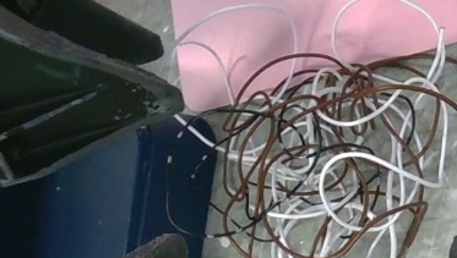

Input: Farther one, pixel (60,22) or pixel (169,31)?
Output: Pixel (169,31)
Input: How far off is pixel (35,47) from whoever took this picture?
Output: 21.2 centimeters
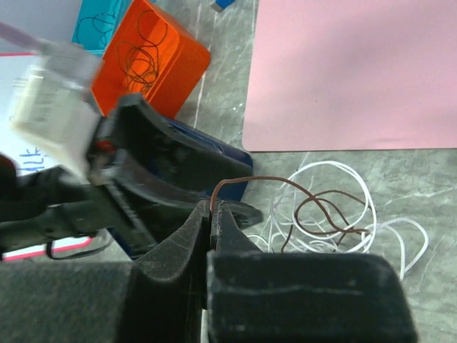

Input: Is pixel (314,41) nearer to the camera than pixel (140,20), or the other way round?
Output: Pixel (314,41)
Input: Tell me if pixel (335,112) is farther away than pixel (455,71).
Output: Yes
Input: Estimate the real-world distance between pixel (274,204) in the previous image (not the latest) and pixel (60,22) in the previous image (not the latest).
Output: 14.3 centimeters
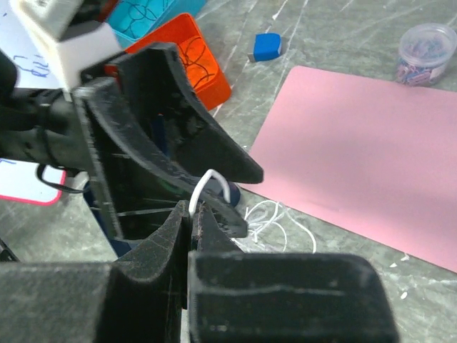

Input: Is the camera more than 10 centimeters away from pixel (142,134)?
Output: Yes
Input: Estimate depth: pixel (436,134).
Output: 39.8 centimeters
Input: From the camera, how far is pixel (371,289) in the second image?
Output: 3.1 centimeters
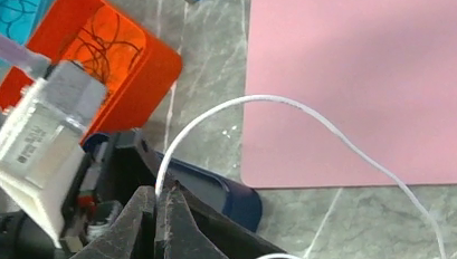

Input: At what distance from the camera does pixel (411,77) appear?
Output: 39.4 centimeters
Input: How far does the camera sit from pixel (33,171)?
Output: 19.5 centimeters
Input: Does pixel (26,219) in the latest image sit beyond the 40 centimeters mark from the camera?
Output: No
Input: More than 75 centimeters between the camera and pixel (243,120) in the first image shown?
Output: No
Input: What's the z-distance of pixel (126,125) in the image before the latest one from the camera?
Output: 15.7 centimeters
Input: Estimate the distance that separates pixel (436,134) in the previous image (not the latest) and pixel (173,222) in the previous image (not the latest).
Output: 40.5 centimeters
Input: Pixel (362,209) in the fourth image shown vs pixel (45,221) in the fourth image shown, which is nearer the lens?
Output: Pixel (45,221) in the fourth image shown
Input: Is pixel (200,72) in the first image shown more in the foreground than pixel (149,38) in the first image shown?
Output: No
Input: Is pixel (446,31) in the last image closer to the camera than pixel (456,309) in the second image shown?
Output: No
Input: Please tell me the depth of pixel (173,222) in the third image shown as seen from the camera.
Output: 10.8 centimeters
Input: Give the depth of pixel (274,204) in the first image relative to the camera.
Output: 30.7 centimeters
